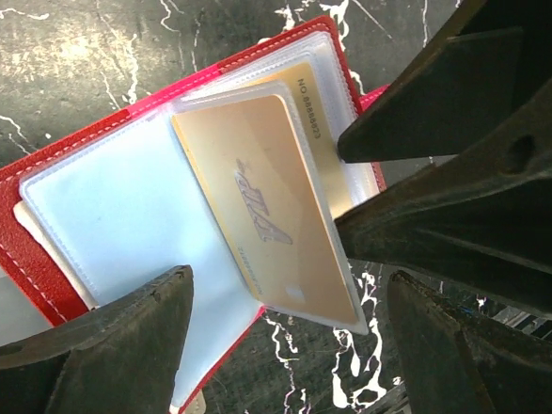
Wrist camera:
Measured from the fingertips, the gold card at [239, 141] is 0.052 meters away.
